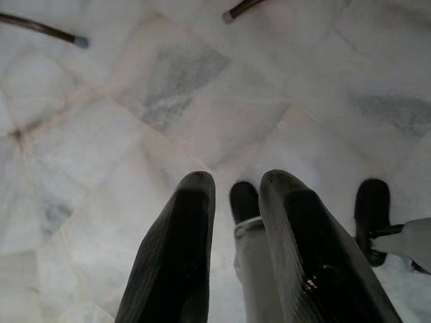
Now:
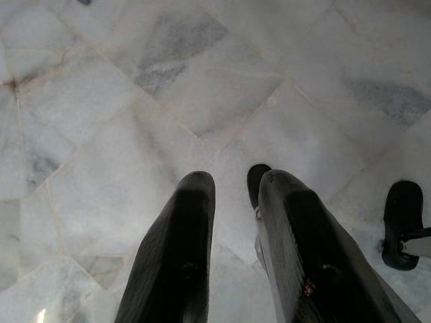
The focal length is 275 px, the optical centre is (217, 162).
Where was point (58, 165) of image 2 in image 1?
[71, 210]
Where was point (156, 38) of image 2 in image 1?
[158, 74]
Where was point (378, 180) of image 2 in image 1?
[396, 194]
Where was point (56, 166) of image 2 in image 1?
[70, 212]
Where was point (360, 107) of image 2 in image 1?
[370, 123]
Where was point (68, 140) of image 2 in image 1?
[79, 185]
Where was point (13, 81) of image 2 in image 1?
[18, 130]
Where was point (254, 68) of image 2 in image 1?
[260, 95]
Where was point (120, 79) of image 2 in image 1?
[127, 118]
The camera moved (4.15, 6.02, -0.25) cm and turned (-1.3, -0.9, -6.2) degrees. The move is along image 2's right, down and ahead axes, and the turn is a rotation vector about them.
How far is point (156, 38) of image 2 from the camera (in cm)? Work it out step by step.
In image 1: (158, 74)
Lens distortion: small
Without the rotation = (158, 74) rotated by (1.3, 0.9, 6.2) degrees = (172, 62)
Shift in y = 62 − 38 = 24 px
Pixels from centre = 62 − 162 = -100 px
Depth = (focal length × move down − pixels from centre × move ahead) / shift = (275 × 6.02 − (-100) × (-0.25)) / 24 = (1655.5 − 25) / 24 = 1630.5 / 24 = 67.9 cm
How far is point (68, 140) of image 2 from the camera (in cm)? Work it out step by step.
In image 1: (79, 185)
Lens distortion: small
Without the rotation = (79, 185) rotated by (1.3, 0.9, 6.2) degrees = (83, 164)
Shift in y = 164 − 140 = 24 px
Pixels from centre = 164 − 162 = 2 px
Depth = (focal length × move down − pixels from centre × move ahead) / shift = (275 × 6.02 − 2 × (-0.25)) / 24 = (1655.5 − (-0.5)) / 24 = 1656 / 24 = 69.0 cm
